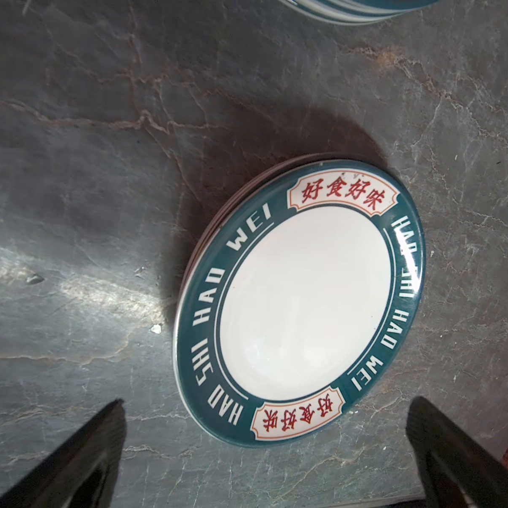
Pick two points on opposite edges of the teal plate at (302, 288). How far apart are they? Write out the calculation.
Actual size ≈ 17.7 cm
Opposite edges: (194, 419), (401, 185)
Apparent size = √((401 − 194)² + (419 − 185)²) = 312 px
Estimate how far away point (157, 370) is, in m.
0.183
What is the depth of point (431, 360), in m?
0.333
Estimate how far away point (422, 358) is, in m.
0.323
